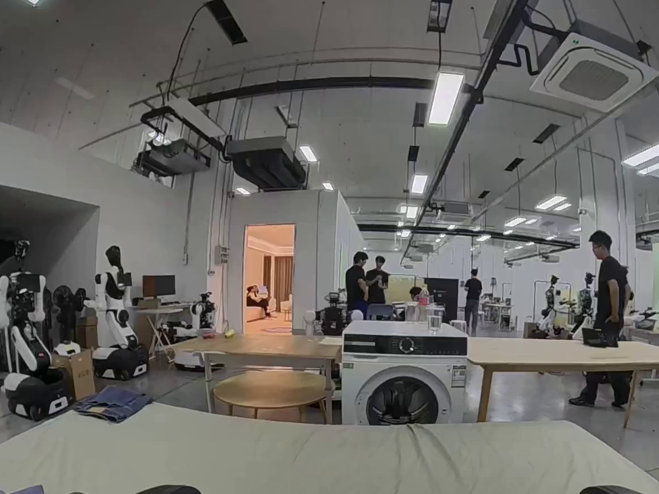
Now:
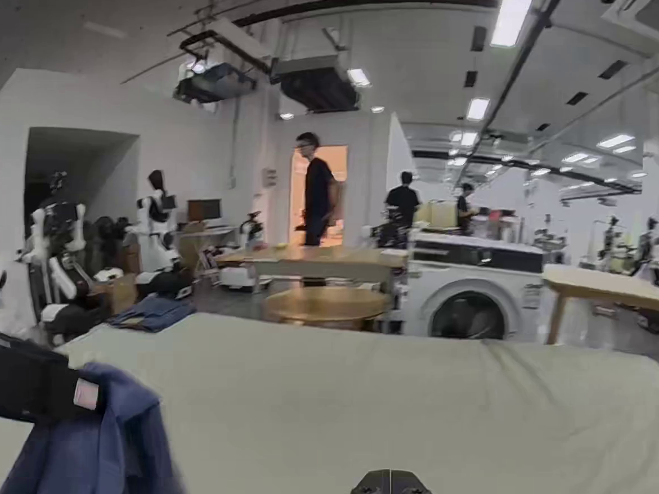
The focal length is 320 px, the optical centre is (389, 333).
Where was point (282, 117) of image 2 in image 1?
[234, 194]
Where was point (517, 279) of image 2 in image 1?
[443, 363]
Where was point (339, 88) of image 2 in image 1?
[287, 167]
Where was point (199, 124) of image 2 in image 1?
[156, 198]
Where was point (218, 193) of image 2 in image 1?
[173, 269]
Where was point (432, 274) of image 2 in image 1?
[364, 364]
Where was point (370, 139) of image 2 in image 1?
[317, 217]
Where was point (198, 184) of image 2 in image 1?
[153, 259]
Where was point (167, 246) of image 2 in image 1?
[123, 322]
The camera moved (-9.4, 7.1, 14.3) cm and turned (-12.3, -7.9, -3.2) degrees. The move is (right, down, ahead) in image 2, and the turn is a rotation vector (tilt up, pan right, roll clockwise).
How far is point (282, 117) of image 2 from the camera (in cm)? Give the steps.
Match in image 1: (234, 194)
Lens distortion: too large to triangulate
Estimated depth ≈ 537.6 cm
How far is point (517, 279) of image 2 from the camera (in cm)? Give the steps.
Match in image 1: (443, 363)
Lens distortion: too large to triangulate
Estimated depth ≈ 125.5 cm
